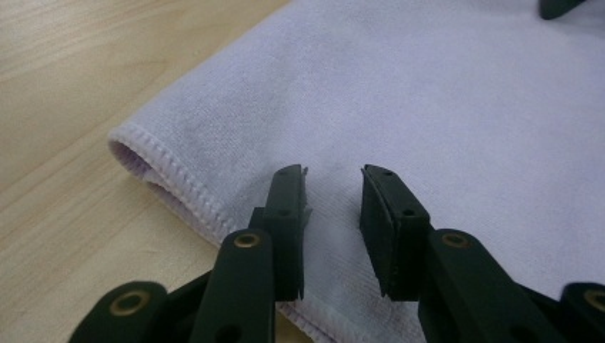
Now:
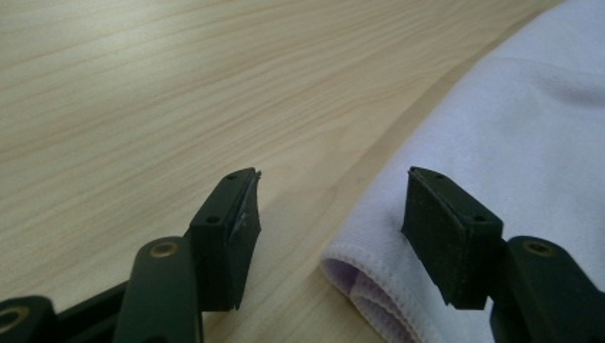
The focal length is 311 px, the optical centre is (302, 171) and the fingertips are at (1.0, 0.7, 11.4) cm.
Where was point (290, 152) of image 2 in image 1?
[116, 32]
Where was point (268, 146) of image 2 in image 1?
[91, 28]
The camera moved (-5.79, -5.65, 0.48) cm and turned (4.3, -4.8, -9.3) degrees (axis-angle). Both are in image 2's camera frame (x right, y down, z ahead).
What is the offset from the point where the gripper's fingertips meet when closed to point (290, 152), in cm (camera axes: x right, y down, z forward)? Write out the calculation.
In image 1: (116, 32)
Lens distortion: small
With the camera's turn undone = (116, 32) rotated by (-4.3, 4.8, 9.3) degrees = (176, 40)
Parallax in x = 176 - 290 = -114 px
Pixels from centre = 176 - 302 = -126 px
Depth = (focal length * move right - pixels from centre * move ahead) / parallax = (311 * (-5.79) - (-126) * 0.48) / (-114) = (-1800.69 - (-60.48)) / (-114) = -1740.21 / (-114) = 15.3 cm
Right of the camera = (x - centre x) * depth / focal length = (290 - 302) * 15.3 / 311 = -0.6 cm
Down from the camera = (y - centre y) * depth / focal length = (152 - 171) * 15.3 / 311 = -0.9 cm
From the fingertips = (right, down, depth) - fingertips = (-0.6, -0.9, 15.3) - (1.0, 0.7, 11.4) = (-1.6, -1.6, 3.9) cm
If I closed now, would that point be between the fingertips? no
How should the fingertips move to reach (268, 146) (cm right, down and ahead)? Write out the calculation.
In image 1: (91, 28)
Lens distortion: small
With the camera's turn undone = (91, 28) rotated by (-4.3, 4.8, 9.3) degrees = (155, 34)
Parallax in x = 155 - 268 = -113 px
Pixels from centre = 155 - 302 = -147 px
Depth = (focal length * move right - pixels from centre * move ahead) / parallax = (311 * (-5.79) - (-147) * 0.48) / (-113) = (-1800.69 - (-70.56)) / (-113) = -1730.13 / (-113) = 15.3 cm
Right of the camera = (x - centre x) * depth / focal length = (268 - 302) * 15.3 / 311 = -1.7 cm
Down from the camera = (y - centre y) * depth / focal length = (146 - 171) * 15.3 / 311 = -1.2 cm
From the fingertips = (right, down, depth) - fingertips = (-1.7, -1.2, 15.3) - (1.0, 0.7, 11.4) = (-2.7, -1.9, 3.9) cm
If I closed now, would that point be between the fingertips? no
